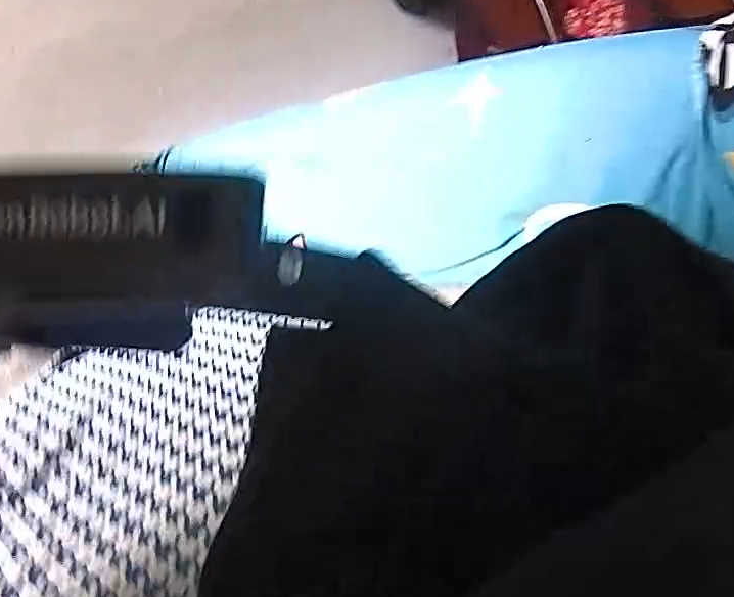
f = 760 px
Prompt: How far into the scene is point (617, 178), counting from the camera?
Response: About 477 millimeters.

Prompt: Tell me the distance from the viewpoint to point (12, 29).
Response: About 1225 millimeters.

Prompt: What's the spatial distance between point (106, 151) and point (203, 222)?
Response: About 1364 millimeters.

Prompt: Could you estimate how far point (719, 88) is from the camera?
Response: About 416 millimeters.

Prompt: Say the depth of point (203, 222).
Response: About 117 millimeters.

